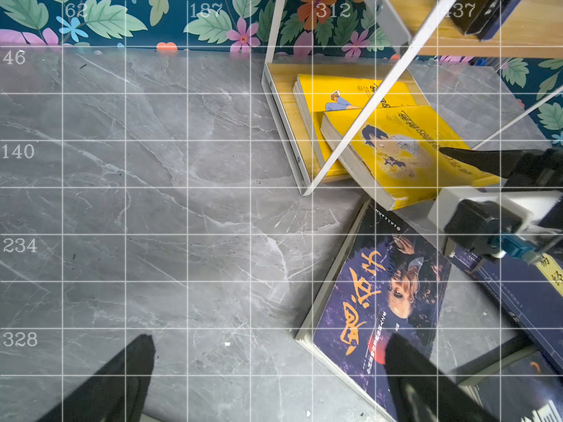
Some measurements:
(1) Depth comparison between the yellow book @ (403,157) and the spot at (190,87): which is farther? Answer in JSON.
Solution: {"result": "spot at (190,87)"}
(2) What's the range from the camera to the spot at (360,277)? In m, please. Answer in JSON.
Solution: {"result_m": 0.288}
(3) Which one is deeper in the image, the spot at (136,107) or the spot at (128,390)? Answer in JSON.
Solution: {"result": "spot at (136,107)"}
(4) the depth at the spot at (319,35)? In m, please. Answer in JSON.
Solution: {"result_m": 0.466}
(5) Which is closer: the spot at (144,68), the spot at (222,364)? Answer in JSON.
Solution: {"result": "spot at (222,364)"}
